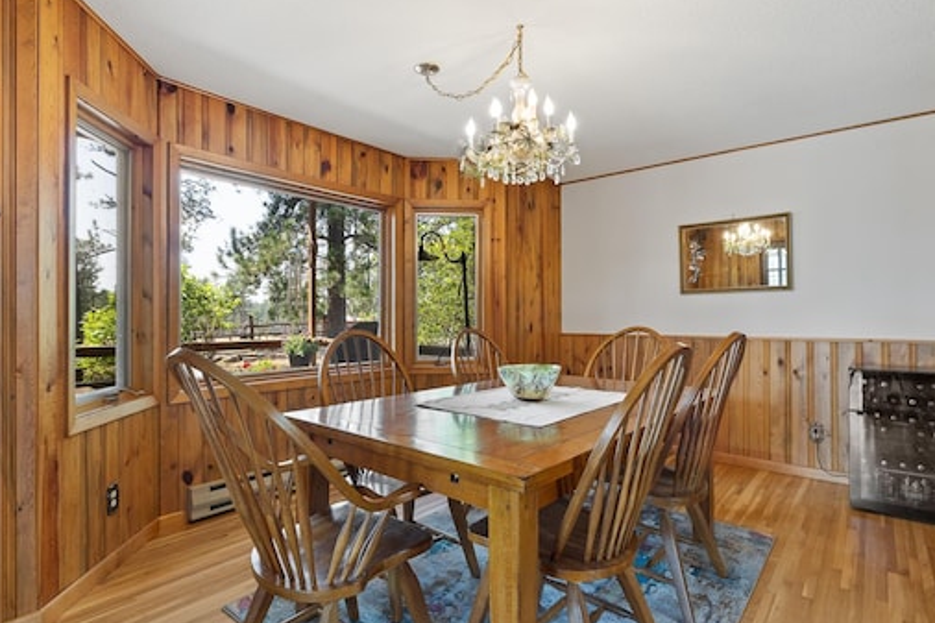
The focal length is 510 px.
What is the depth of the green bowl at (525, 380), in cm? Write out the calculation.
Endpoints: (499, 376), (560, 376)
Physical span ≈ 24.0 cm
Span in pixels = 560 - 499 = 61 px
Distance = focal length · physical span / span in pixels = 510 · 24.0 / 61 = 200.7 cm
